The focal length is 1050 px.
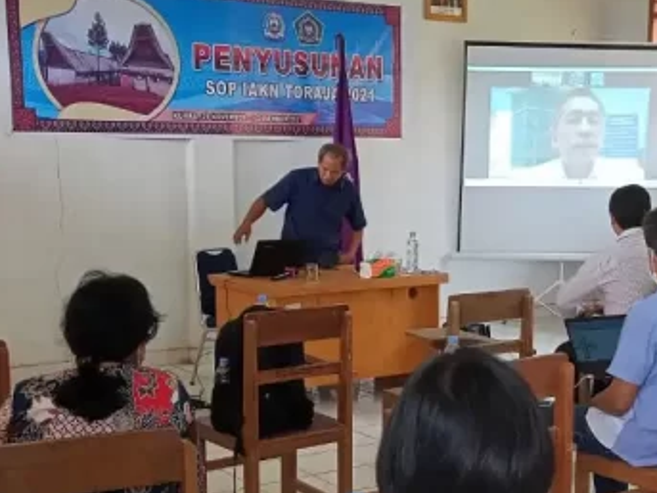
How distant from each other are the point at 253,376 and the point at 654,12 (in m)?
5.62

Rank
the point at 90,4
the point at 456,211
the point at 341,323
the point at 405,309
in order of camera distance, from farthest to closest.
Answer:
the point at 456,211
the point at 90,4
the point at 405,309
the point at 341,323

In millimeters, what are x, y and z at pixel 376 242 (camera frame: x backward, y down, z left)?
(-7287, -22, -334)

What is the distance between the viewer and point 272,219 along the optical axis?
6752mm

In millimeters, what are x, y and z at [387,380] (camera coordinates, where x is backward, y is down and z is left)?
(-5034, 648, -287)

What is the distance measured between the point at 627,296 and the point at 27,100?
3.45 metres

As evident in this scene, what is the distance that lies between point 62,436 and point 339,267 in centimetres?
340

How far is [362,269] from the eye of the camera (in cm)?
523

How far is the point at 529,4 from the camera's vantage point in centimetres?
779

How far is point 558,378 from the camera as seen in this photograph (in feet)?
8.16

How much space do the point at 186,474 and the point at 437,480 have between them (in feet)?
2.28

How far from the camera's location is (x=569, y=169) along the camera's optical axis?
740cm

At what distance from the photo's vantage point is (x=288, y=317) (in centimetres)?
324

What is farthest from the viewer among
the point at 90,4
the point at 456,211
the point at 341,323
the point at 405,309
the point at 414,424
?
the point at 456,211

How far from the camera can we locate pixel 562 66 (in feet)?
24.1

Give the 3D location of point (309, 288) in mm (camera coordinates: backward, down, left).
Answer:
(-4627, 188, 82)

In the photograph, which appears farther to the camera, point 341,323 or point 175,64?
point 175,64

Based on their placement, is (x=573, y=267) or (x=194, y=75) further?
(x=573, y=267)

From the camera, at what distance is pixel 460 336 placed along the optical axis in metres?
3.88

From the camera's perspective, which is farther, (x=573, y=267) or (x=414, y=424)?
(x=573, y=267)

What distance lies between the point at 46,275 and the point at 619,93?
13.3 feet

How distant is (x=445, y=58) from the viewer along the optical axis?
24.5ft

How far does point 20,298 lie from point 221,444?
2880mm
